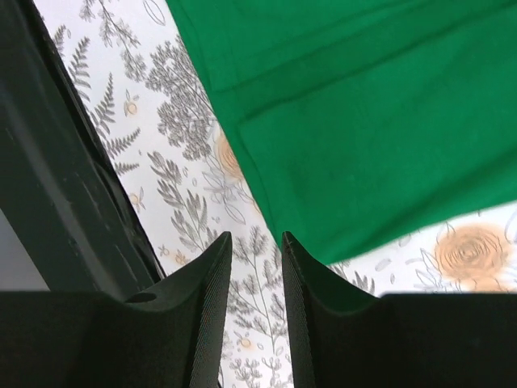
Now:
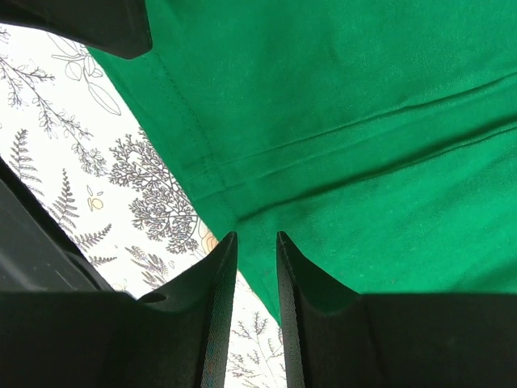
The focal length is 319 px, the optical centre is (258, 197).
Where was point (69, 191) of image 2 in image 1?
[111, 95]
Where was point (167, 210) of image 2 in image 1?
[189, 114]
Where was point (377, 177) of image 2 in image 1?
[364, 73]
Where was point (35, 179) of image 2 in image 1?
[85, 85]
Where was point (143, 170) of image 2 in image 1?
[175, 75]
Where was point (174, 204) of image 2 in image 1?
[196, 108]
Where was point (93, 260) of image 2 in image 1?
[118, 168]
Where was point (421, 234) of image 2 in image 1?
[403, 133]
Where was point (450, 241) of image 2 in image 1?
[429, 139]
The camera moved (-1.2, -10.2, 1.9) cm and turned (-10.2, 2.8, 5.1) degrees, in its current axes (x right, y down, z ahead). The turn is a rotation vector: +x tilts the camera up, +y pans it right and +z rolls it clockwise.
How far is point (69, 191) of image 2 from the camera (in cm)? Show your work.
In image 1: (111, 95)
Lens distortion: small
With the camera's turn undone = (111, 95) rotated by (10.2, -2.8, -5.1) degrees = (67, 40)
Parallax in y = 40 − 191 = -151 px
Pixels from centre = 40 − 197 = -157 px
Depth = (focal length × move down − pixels from centre × move ahead) / parallax = (319 × (-10.2) − (-157) × 1.9) / (-151) = (-3253.8 − (-298.3)) / (-151) = -2955.5 / (-151) = 19.6 cm
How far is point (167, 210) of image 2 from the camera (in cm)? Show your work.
In image 1: (189, 114)
Lens distortion: small
With the camera's turn undone = (189, 114) rotated by (10.2, -2.8, -5.1) degrees = (157, 56)
Parallax in y = 56 − 210 = -154 px
Pixels from centre = 56 − 197 = -141 px
Depth = (focal length × move down − pixels from centre × move ahead) / parallax = (319 × (-10.2) − (-141) × 1.9) / (-154) = (-3253.8 − (-267.9)) / (-154) = -2985.9 / (-154) = 19.4 cm
